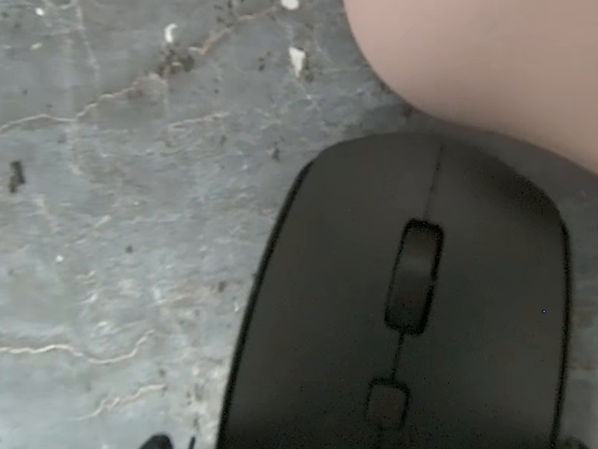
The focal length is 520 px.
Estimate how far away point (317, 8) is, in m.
0.111
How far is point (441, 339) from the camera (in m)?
0.087
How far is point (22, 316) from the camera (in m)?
0.124
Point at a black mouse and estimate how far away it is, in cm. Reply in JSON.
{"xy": [395, 379], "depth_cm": 8.6}
